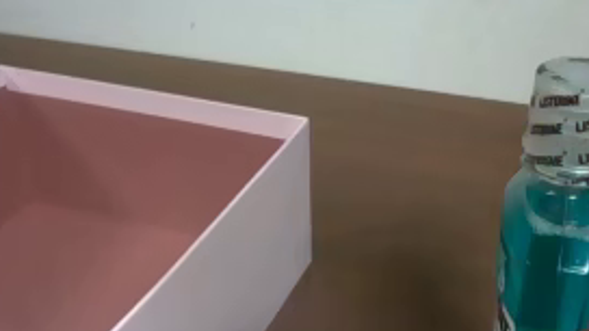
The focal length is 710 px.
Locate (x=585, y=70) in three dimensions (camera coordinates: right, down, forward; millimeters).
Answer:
(87, -29, 199)

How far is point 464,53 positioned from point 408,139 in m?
0.113

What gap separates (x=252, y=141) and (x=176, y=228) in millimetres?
91

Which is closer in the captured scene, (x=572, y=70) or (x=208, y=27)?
(x=572, y=70)

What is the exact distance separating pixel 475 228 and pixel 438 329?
0.100 m

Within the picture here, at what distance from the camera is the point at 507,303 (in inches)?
8.58

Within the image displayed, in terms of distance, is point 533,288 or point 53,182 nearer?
point 533,288

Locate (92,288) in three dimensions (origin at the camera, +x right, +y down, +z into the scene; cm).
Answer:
(-10.7, 6.6, 40.1)

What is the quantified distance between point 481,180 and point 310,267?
15.5 cm

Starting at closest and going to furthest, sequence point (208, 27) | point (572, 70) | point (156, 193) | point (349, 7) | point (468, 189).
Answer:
point (572, 70) < point (156, 193) < point (468, 189) < point (349, 7) < point (208, 27)

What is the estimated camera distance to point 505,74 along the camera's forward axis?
23.57 inches

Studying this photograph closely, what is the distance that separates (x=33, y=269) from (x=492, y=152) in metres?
0.322

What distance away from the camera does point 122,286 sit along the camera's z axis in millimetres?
402

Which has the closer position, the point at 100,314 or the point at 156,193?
the point at 100,314

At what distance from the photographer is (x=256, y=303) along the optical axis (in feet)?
1.147

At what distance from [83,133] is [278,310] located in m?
0.155

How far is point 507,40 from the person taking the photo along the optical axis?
1.913ft

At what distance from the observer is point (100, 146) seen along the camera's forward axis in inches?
16.88

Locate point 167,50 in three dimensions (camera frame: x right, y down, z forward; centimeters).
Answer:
(-11.9, -11.2, 71.1)

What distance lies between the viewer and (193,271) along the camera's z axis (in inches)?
10.92

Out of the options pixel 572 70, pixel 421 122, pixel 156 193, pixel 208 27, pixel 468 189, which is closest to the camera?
pixel 572 70

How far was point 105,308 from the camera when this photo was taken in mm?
386

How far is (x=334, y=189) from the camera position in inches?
19.21
